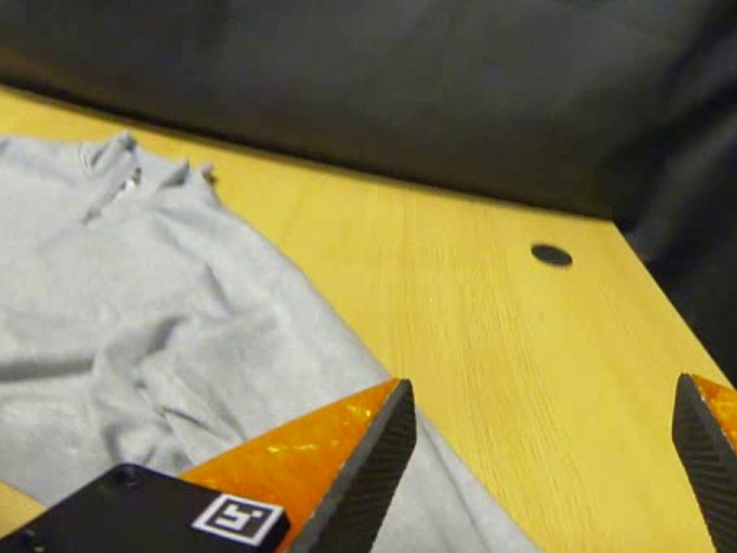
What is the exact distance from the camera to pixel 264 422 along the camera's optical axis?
0.340m

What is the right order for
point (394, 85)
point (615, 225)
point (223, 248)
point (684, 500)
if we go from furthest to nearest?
point (615, 225)
point (394, 85)
point (223, 248)
point (684, 500)

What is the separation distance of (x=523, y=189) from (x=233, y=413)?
568 millimetres

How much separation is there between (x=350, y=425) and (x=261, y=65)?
2.063 ft

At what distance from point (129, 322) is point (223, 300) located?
87mm

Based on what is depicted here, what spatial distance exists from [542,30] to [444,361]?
1.615ft

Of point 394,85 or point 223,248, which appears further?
point 394,85

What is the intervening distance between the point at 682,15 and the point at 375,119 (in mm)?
477

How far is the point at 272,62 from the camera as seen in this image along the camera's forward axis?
2.073ft

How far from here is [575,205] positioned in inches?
29.33

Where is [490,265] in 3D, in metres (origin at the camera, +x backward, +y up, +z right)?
(-0.581, 0.013, 0.137)

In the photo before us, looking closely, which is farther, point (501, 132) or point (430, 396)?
point (501, 132)

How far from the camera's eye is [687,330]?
1.677 ft

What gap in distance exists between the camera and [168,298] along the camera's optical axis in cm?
40.0

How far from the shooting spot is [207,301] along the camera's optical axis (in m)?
0.410

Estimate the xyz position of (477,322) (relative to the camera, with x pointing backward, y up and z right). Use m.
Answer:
(-0.490, -0.051, 0.101)

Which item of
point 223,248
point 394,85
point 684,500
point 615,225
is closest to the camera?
point 684,500

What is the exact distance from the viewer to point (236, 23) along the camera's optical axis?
0.601m

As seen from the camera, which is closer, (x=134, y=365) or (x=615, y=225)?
(x=134, y=365)

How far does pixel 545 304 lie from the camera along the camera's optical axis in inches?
20.84

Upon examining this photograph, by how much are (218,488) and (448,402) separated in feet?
1.043

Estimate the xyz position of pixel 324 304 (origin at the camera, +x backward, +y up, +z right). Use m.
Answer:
(-0.447, -0.028, -0.038)

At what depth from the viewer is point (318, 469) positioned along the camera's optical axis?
0.360ft
